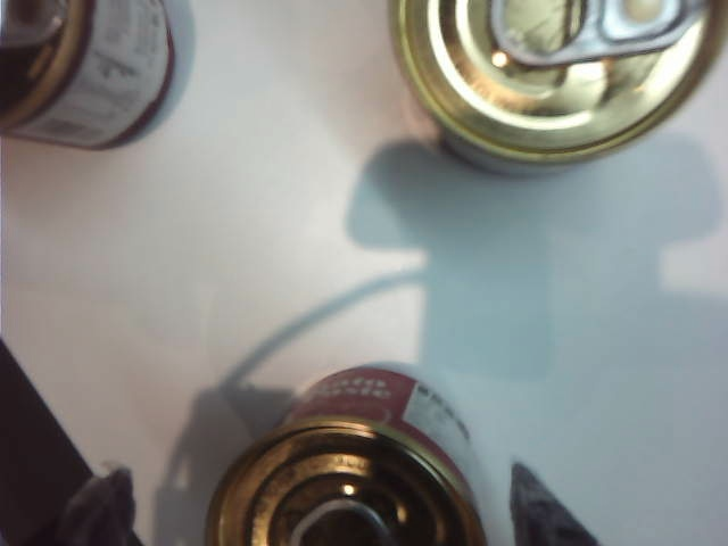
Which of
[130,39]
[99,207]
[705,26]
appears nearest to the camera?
[705,26]

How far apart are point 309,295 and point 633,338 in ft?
0.256

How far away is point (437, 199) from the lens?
126mm

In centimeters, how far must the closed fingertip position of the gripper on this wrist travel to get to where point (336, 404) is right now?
1.6

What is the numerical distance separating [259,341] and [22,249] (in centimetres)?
7.5

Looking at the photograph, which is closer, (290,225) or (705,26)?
(705,26)

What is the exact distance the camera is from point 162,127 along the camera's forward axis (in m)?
0.138

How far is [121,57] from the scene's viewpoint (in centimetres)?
11.4

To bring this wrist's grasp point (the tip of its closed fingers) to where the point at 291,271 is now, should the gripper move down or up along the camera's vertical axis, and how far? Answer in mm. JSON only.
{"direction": "up", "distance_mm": 37}

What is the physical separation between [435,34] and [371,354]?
0.249ft

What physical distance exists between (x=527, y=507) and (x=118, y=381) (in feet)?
0.372

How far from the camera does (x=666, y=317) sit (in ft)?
0.387

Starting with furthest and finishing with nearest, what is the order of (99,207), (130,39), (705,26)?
(99,207) > (130,39) > (705,26)

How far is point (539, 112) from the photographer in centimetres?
8.6

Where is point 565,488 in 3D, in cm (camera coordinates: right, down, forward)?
(4.7, 5.2, 12.5)

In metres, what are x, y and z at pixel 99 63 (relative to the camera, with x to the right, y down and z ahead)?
(-0.057, -0.044, 0.109)

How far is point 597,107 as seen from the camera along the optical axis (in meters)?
0.084

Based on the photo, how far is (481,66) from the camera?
0.087m

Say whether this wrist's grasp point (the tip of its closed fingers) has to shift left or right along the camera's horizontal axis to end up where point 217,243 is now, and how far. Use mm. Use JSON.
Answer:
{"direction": "left", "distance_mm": 32}

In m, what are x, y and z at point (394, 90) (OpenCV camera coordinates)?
(0.006, -0.044, 0.126)

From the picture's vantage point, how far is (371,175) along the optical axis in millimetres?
128

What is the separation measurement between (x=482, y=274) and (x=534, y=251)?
1.3cm

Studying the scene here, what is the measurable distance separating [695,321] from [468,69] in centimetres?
7.8

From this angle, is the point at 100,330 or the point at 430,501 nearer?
the point at 430,501

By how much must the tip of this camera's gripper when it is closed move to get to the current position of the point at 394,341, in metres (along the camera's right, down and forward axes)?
(0.015, -0.019, 0.035)

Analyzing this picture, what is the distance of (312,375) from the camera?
0.135m

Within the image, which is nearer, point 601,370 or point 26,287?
point 601,370
